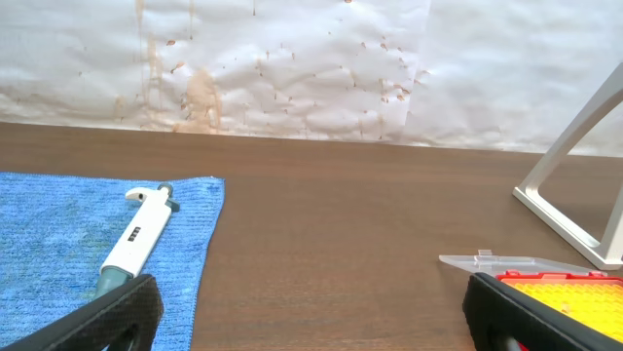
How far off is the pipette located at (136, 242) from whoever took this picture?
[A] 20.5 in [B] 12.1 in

[B]

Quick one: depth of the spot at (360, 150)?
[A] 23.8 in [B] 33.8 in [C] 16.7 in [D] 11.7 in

[A]

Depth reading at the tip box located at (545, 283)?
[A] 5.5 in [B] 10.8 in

[B]

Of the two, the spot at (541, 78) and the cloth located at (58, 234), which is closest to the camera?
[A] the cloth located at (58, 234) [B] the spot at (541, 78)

[A]

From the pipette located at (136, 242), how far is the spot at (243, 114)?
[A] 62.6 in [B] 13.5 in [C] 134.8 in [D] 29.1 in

[B]

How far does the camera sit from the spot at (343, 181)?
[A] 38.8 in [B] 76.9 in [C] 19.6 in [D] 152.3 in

[C]

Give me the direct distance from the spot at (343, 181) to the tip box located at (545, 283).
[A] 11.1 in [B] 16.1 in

[A]

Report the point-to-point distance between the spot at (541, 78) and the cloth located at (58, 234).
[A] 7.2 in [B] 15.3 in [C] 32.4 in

[C]

